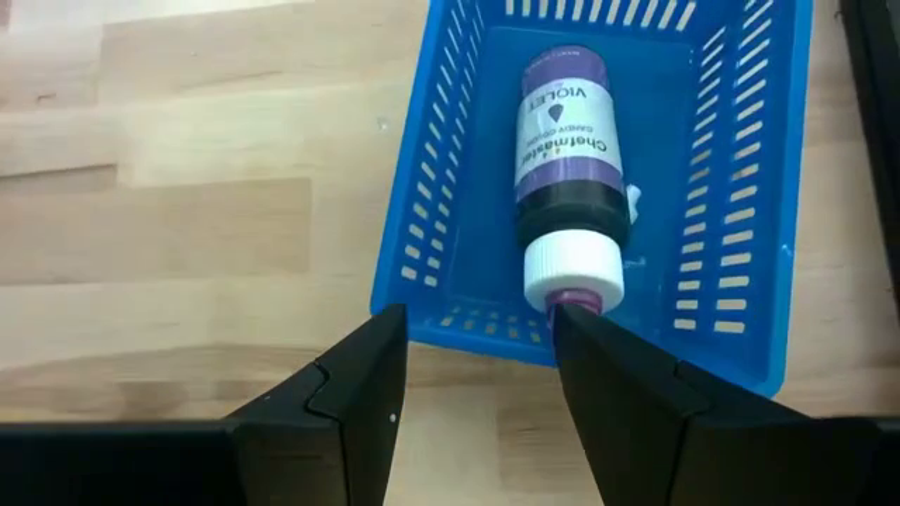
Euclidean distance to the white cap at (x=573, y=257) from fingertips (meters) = 0.036
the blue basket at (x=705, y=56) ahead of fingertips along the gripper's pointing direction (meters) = 0.110
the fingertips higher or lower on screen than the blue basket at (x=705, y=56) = lower
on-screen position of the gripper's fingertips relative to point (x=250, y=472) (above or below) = above
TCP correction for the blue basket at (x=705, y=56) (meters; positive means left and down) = [-0.097, -0.066]
